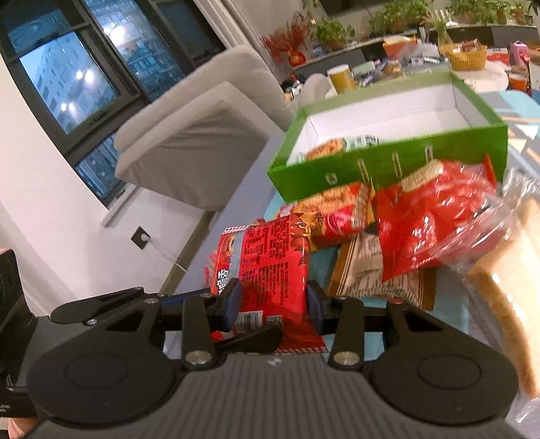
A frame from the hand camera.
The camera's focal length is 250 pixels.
the spot at 107,97 vs the spot at 275,332, which is further away

spot at 107,97

I'd like to know the distance between the spot at 330,124 and the spot at 275,332. (in inches)

15.4

Is the spot at 330,179 at less than 5 inches from the camera?

Nope

What's the camera's distance to the spot at 330,124? (in inches)

16.5

